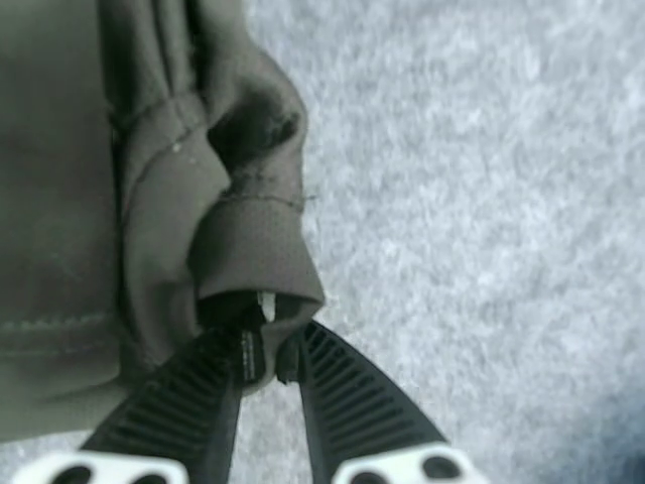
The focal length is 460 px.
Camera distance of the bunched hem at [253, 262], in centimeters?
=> 10 centimeters.
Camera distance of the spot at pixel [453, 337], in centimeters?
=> 12 centimeters.
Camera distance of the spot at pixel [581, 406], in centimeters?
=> 13 centimeters.
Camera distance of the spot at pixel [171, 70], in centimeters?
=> 10 centimeters.
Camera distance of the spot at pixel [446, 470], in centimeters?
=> 7 centimeters.
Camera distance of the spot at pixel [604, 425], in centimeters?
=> 13 centimeters.
